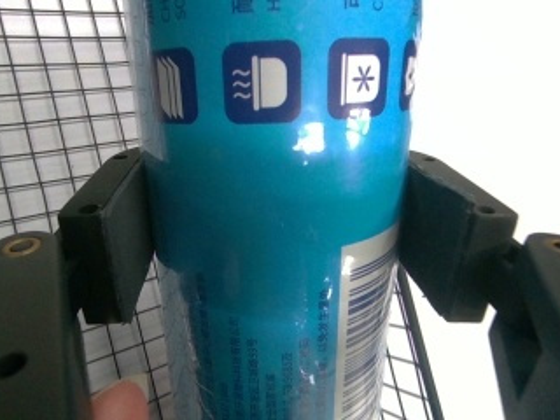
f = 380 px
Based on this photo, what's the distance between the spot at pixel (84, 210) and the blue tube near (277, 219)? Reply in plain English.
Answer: The vector from the spot at pixel (84, 210) to the blue tube near (277, 219) has a length of 4.0cm.
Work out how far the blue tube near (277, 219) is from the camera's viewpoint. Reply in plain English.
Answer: From where the picture was taken, the blue tube near (277, 219) is about 7.3cm away.
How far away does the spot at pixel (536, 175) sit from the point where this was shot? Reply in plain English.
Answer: The spot at pixel (536, 175) sits 34.9cm from the camera.
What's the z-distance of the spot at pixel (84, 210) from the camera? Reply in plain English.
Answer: The spot at pixel (84, 210) has a depth from the camera of 7.5cm.
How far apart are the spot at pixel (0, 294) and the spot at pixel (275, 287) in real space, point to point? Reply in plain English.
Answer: Straight-line distance, the spot at pixel (0, 294) to the spot at pixel (275, 287): 4.9cm.
